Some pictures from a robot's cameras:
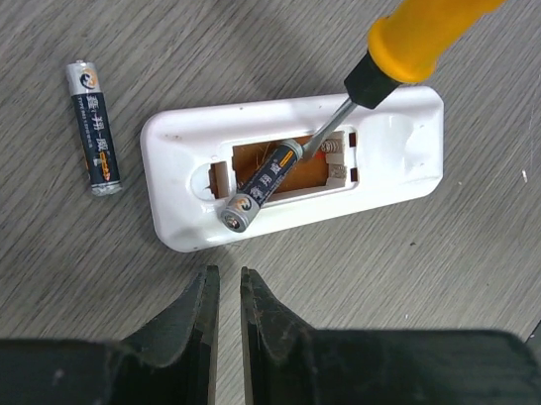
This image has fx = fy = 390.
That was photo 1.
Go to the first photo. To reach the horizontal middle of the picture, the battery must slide right.
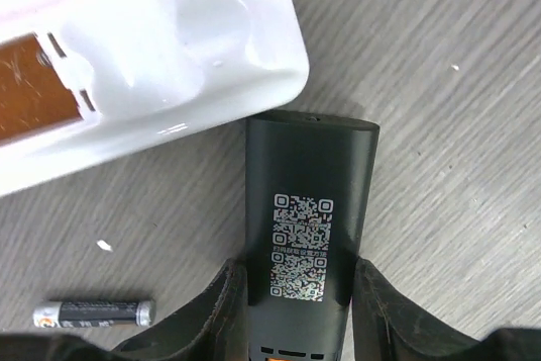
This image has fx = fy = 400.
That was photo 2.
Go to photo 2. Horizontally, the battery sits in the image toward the left.
